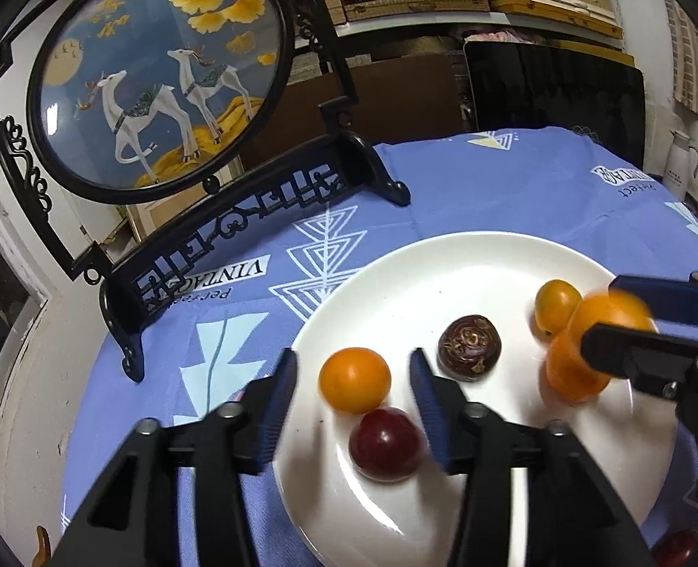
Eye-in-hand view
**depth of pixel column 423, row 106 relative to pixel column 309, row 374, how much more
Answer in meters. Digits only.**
0.683

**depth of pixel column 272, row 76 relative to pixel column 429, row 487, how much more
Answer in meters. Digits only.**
0.118

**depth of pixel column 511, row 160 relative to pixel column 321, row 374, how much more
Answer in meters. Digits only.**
0.204

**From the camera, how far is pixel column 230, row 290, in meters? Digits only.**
0.300

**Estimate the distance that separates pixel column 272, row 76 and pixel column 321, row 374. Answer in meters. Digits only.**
0.293

